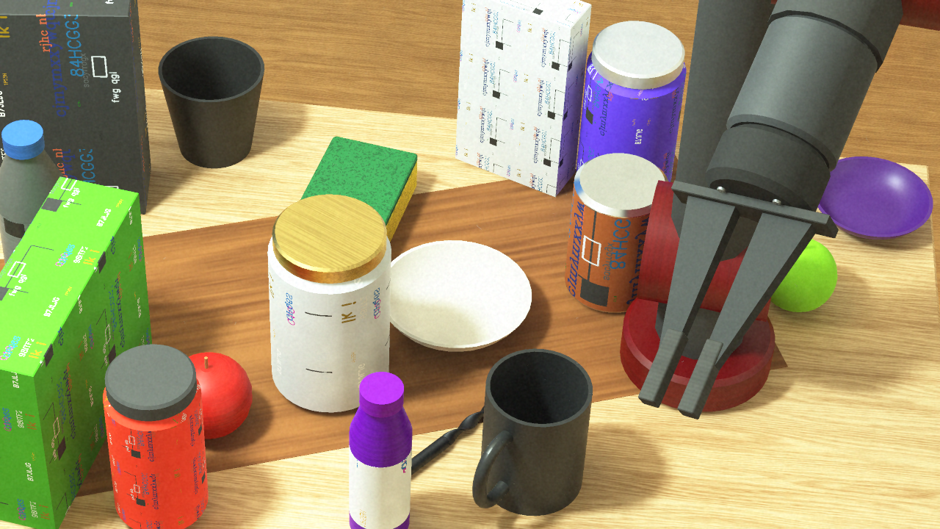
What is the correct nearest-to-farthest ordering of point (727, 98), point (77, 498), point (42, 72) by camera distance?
1. point (727, 98)
2. point (77, 498)
3. point (42, 72)

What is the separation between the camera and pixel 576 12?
5.505ft

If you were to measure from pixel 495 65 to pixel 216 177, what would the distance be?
10.10 inches

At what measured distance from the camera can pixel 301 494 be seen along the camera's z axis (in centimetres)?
154.1

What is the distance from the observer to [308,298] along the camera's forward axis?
4.961 feet

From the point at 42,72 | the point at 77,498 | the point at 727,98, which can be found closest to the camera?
the point at 727,98

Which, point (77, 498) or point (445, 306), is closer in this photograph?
point (77, 498)

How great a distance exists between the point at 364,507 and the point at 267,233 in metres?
0.333

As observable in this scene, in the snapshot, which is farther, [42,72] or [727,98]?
[42,72]

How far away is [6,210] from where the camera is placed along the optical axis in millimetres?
1587

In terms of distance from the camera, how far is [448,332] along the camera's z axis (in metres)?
1.660

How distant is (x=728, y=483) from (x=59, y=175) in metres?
0.548

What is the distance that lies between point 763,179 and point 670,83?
561 millimetres

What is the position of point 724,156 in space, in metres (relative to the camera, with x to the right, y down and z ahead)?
(0.138, -0.059, 1.152)

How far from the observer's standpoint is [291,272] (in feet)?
4.950

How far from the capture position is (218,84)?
1815 mm

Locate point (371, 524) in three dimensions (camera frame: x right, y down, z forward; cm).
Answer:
(-6.9, 18.2, 149.6)

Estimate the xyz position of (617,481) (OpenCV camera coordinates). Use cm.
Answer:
(10.8, 15.9, 156.2)

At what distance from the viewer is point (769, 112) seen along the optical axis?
1148mm

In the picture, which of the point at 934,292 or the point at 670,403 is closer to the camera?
the point at 670,403

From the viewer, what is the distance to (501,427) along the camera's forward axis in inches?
58.51

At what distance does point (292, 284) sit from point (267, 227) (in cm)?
24.1

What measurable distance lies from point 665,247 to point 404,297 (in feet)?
0.796
